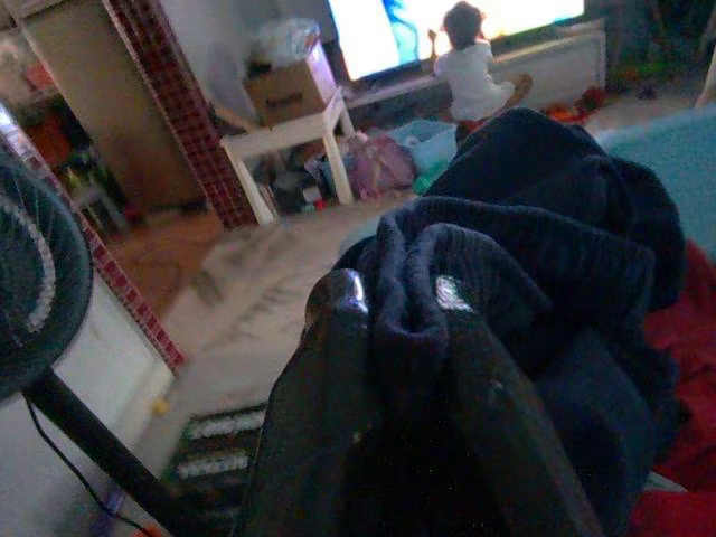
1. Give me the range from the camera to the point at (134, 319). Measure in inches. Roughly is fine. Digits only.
48
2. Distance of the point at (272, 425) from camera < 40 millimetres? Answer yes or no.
no
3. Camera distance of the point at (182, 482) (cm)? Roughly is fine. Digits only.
84
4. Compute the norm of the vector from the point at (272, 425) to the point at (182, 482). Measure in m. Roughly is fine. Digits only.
0.92
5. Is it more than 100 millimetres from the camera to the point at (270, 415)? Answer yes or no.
no
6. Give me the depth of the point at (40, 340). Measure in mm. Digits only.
455
